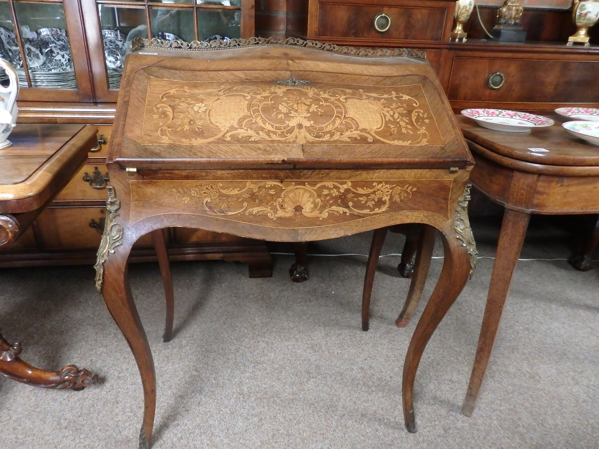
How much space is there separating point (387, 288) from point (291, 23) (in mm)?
1254

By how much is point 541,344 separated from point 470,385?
0.55 metres

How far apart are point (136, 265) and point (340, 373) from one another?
3.64 ft

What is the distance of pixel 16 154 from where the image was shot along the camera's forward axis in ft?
3.58

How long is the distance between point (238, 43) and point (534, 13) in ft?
5.21

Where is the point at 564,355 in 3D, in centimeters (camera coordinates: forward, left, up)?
(157, -98, -49)

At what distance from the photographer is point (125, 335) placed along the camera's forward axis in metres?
1.01

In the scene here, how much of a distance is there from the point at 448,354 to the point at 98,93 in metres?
1.63

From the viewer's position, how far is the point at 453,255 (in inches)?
39.9

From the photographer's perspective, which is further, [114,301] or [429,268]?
[429,268]

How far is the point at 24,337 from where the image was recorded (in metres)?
1.53

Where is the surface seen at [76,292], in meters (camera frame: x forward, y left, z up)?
(1.78, 0.94, -0.29)

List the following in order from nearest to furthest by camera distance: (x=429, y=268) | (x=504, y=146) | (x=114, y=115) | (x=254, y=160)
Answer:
(x=254, y=160)
(x=504, y=146)
(x=114, y=115)
(x=429, y=268)

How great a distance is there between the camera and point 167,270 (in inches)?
58.1

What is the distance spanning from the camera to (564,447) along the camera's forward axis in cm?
121

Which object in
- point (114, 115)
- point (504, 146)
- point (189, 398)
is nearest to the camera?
point (504, 146)

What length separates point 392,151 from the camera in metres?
0.95

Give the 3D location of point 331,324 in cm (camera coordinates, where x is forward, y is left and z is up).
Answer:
(167, -13, -40)

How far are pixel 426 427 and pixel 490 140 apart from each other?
2.79ft

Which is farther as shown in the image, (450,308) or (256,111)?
(450,308)

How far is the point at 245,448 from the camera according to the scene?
117cm

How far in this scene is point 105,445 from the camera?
3.82ft

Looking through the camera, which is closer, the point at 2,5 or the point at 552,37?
the point at 2,5
